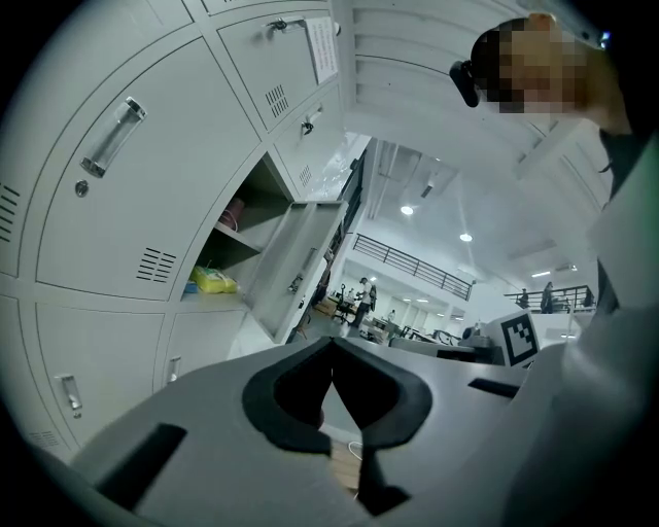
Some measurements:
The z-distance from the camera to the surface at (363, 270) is 5.86 m.
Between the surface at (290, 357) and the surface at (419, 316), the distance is 6.89 m.
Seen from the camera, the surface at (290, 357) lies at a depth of 0.08 m.
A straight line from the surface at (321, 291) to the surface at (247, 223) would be 1.68 m long.
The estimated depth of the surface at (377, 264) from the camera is 5.82 m.
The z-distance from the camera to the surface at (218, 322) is 0.41 m.
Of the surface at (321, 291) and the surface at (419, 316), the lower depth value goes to the surface at (321, 291).
